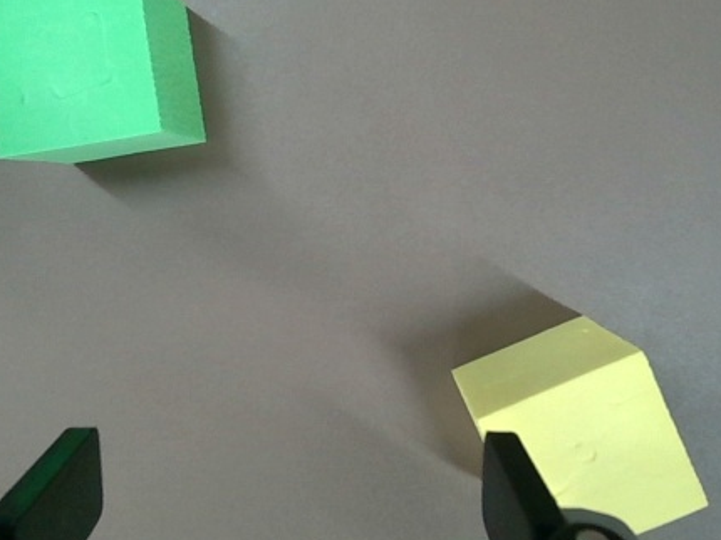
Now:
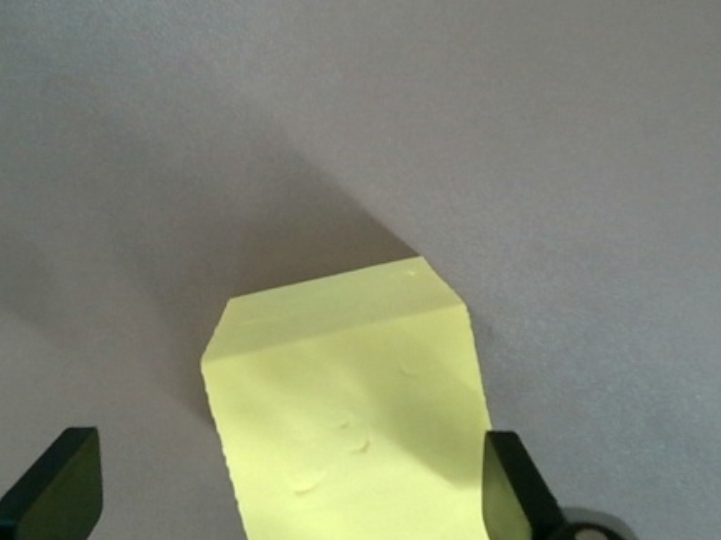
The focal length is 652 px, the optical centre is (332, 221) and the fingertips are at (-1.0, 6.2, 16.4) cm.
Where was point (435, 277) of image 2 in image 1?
[607, 332]
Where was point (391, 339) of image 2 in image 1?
[598, 383]
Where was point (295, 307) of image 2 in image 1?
[514, 369]
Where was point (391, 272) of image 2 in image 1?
[571, 332]
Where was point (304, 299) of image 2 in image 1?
[515, 362]
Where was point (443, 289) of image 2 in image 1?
[619, 341]
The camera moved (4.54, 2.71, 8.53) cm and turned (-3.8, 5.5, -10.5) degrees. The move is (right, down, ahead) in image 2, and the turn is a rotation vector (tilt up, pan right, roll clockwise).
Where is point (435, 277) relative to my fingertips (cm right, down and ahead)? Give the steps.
Same point in image 1: (607, 332)
Lens distortion: small
With the camera's turn undone = (607, 332) rotated by (3.8, -5.5, 10.5) degrees = (514, 326)
Shift in x = 514 - 435 = 79 px
Pixels from centre = 514 - 332 = 182 px
Depth = (focal length * move right - pixels from centre * move ahead) / shift = (652 * 4.54 - 182 * 8.53) / 79 = (2960.08 - 1552.46) / 79 = 1407.62 / 79 = 17.8 cm
Right of the camera = (x - centre x) * depth / focal length = (435 - 332) * 17.8 / 652 = 2.8 cm
Down from the camera = (y - centre y) * depth / focal length = (277 - 221) * 17.8 / 652 = 1.5 cm
Offset = (right, down, depth) - fingertips = (2.8, 1.5, 17.8) - (-1.0, 6.2, 16.4) = (3.8, -4.7, 1.4) cm
Between the fingers? no
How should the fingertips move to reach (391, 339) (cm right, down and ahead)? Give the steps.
Same point in image 1: (598, 383)
Lens distortion: small
With the camera's turn undone = (598, 383) rotated by (3.8, -5.5, 10.5) degrees = (496, 372)
Shift in x = 496 - 391 = 105 px
Pixels from centre = 496 - 332 = 164 px
Depth = (focal length * move right - pixels from centre * move ahead) / shift = (652 * 4.54 - 164 * 8.53) / 105 = (2960.08 - 1398.92) / 105 = 1561.16 / 105 = 14.9 cm
Right of the camera = (x - centre x) * depth / focal length = (391 - 332) * 14.9 / 652 = 1.3 cm
Down from the camera = (y - centre y) * depth / focal length = (339 - 221) * 14.9 / 652 = 2.7 cm
Offset = (right, down, depth) - fingertips = (1.3, 2.7, 14.9) - (-1.0, 6.2, 16.4) = (2.3, -3.5, -1.5) cm
Between the fingers? no
